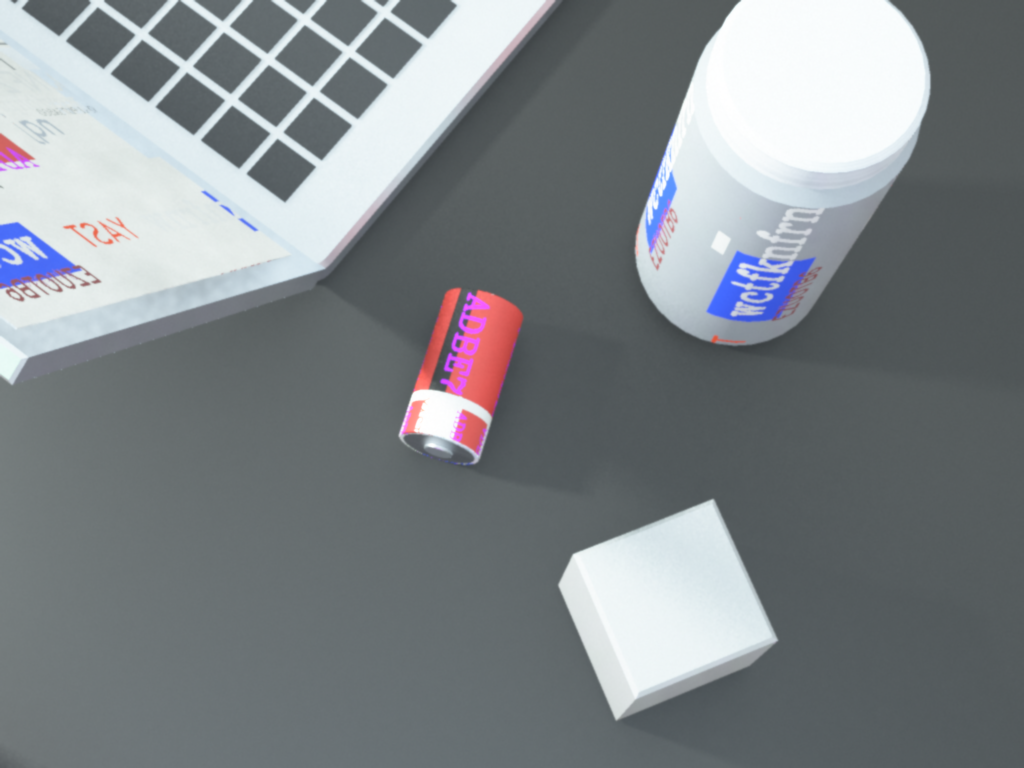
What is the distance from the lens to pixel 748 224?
552 millimetres

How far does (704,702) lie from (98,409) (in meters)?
0.212

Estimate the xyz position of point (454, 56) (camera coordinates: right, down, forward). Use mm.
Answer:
(-19, -110, 659)

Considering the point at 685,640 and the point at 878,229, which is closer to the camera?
the point at 685,640

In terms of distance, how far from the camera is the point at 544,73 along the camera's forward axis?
0.673 meters

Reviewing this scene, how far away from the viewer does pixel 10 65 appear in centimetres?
62.2

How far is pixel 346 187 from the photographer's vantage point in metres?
0.641

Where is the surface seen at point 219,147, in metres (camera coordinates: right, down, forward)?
(-0.095, -0.077, 0.641)

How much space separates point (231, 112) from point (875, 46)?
0.223 m

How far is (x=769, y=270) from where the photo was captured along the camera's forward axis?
0.578 m

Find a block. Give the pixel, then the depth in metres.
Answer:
[665, 609], 0.572 metres

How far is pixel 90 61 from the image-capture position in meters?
0.648

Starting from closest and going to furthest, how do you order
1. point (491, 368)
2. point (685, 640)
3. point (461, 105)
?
1. point (685, 640)
2. point (491, 368)
3. point (461, 105)

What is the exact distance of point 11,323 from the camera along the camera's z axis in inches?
18.14

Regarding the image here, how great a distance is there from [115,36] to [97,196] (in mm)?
104

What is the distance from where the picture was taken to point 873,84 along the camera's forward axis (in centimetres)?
52.4

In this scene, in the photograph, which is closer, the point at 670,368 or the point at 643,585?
the point at 643,585

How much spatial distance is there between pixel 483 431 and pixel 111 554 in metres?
0.121

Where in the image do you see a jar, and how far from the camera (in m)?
(779,162), 0.518 m
